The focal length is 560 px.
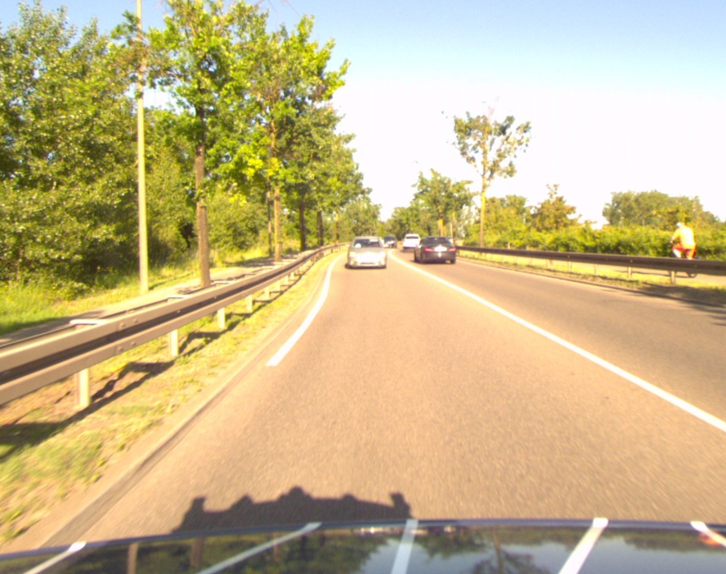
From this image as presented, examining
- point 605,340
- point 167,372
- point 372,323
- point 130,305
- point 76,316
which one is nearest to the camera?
point 167,372

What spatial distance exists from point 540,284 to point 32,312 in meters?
12.8

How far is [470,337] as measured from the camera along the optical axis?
866cm

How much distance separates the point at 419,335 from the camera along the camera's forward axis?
8.93 metres

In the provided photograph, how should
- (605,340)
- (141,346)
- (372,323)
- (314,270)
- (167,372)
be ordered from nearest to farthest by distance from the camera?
1. (141,346)
2. (167,372)
3. (605,340)
4. (372,323)
5. (314,270)

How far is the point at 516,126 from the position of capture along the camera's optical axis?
33074 mm

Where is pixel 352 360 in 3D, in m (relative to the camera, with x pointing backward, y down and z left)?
(-7.47, 0.95, 0.09)

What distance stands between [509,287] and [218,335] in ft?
30.1

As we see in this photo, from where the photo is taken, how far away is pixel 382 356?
7652mm

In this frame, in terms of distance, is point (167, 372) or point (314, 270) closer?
point (167, 372)

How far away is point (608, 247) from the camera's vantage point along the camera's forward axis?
23.9 m

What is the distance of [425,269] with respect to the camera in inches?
962

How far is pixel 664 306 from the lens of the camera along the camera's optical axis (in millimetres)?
10821

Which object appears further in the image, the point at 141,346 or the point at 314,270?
the point at 314,270

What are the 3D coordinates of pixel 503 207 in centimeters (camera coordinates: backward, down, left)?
(-5981, -876, -1580)

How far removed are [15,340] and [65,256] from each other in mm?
5181

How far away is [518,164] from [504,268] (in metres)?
11.0

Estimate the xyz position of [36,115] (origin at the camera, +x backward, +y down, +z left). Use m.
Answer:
(-15.22, -4.56, 8.50)

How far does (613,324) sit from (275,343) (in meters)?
5.56

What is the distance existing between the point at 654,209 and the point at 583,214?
9802mm

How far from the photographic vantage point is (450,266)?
25461 millimetres

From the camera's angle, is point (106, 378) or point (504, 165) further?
point (504, 165)

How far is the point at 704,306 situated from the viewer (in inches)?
407
